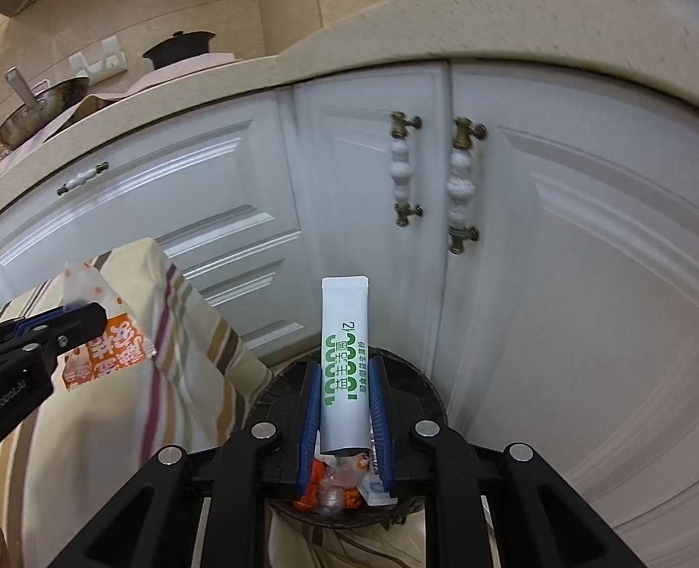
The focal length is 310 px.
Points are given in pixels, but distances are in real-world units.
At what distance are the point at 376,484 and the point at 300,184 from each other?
55.5cm

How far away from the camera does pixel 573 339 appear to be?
18.9 cm

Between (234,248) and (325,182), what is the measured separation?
239mm

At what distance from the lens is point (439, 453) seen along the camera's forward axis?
6.6cm

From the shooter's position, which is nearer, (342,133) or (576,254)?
(576,254)

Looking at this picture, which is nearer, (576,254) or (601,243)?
(601,243)

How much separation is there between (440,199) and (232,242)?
1.512 ft

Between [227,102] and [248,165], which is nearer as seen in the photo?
[227,102]

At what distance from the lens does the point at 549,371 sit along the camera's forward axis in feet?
0.726

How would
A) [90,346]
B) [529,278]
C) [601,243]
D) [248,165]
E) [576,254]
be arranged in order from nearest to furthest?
[90,346], [601,243], [576,254], [529,278], [248,165]

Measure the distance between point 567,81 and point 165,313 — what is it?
388 millimetres

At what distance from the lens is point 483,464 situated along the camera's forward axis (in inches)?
2.62

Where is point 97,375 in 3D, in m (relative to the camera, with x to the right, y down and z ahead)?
(-0.128, 0.046, 0.114)

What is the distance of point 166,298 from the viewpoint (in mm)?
303

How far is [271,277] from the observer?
0.692m

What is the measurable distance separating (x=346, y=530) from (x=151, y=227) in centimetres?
72.7

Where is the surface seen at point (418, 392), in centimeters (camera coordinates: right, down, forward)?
(9.7, 15.1, 40.7)

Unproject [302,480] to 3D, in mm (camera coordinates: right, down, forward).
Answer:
(-11, 47, 63)

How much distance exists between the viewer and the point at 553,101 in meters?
0.137

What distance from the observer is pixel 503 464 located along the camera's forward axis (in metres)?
0.062

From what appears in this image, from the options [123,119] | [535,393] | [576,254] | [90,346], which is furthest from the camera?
[123,119]

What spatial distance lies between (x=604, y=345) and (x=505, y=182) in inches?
5.64

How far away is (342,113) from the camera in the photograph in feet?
1.240
